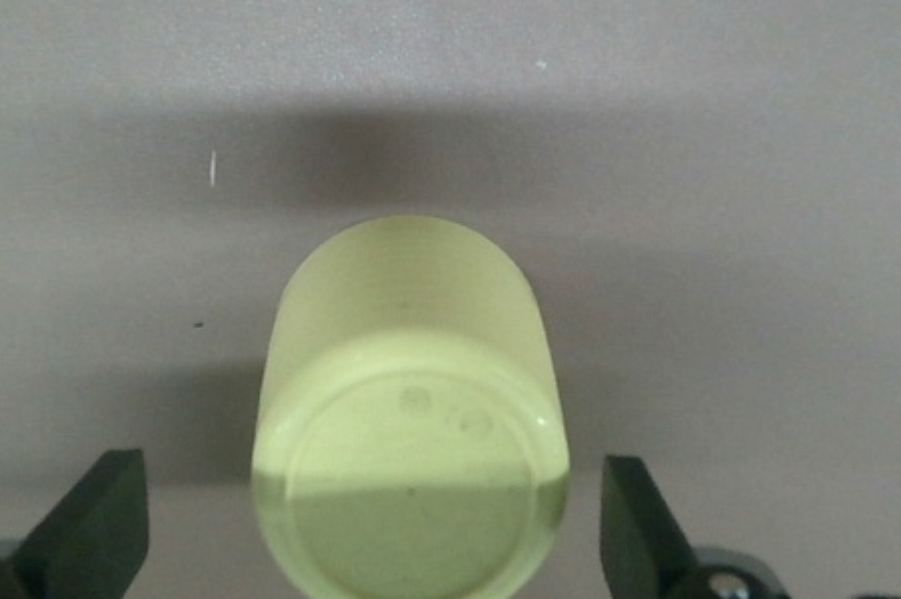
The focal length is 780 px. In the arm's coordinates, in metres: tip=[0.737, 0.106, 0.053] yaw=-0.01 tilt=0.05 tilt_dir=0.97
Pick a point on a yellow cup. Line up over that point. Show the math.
Yellow cup: at (412, 458)
Where the gripper would land: (381, 474)
Gap right in the picture ≈ 0.006 m
Gap up in the picture ≈ 0.017 m
Picture right, in the arm's axes = (cos(yaw), sin(yaw)) = (cos(-0.01), sin(-0.01)) = (1.000, -0.010)
Picture up, in the arm's axes = (-sin(yaw), cos(yaw)) = (0.010, 1.000)
Move = gap right * picture right + gap up * picture up = 0.006 * (1.000, -0.010) + 0.017 * (0.010, 1.000) = (0.006, 0.017) m
New position = tip + move = (0.737, 0.106) + (0.006, 0.017) = (0.743, 0.123) m
Distance to move = sqrt(0.006^2 + 0.017^2) = 0.018 m
Lined up already (within 0.02 m)? 0.018 < 0.02, so yes
